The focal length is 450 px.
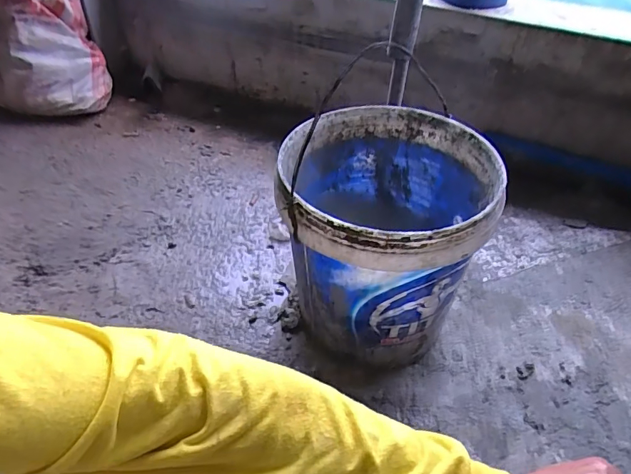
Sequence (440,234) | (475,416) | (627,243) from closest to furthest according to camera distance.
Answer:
(440,234), (475,416), (627,243)

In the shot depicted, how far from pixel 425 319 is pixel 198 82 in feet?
3.380

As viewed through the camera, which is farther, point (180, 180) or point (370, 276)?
point (180, 180)

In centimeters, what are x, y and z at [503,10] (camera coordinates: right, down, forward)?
(43.6, -52.6, 103.7)

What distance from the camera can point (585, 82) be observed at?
0.992 meters

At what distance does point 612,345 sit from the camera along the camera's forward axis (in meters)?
0.769

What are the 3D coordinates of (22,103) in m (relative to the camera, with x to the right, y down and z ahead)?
(-0.760, -0.347, 1.159)

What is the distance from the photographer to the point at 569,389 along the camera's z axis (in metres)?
0.704

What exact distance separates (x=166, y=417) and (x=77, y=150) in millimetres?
1032

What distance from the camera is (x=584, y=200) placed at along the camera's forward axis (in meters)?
1.120

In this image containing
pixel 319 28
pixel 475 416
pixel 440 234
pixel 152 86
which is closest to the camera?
pixel 440 234

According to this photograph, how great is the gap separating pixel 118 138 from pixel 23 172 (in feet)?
0.740

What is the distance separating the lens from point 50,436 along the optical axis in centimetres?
20.9

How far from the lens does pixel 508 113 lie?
3.475ft

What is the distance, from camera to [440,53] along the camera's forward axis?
1.091 meters

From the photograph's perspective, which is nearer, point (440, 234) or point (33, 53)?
point (440, 234)

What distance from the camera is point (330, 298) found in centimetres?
62.1

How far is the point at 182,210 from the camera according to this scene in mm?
985

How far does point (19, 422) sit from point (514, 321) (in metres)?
0.770

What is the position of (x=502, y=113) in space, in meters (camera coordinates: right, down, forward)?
(0.445, -0.294, 1.066)

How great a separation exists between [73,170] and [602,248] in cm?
120.5

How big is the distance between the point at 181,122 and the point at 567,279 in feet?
3.266
